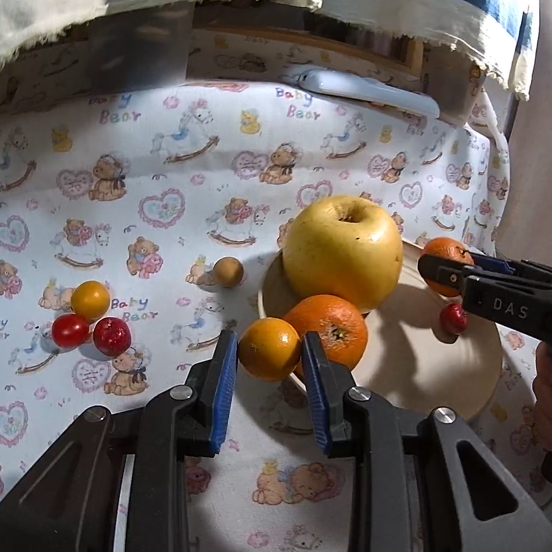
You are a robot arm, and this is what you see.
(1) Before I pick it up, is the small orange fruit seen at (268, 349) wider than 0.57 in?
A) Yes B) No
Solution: A
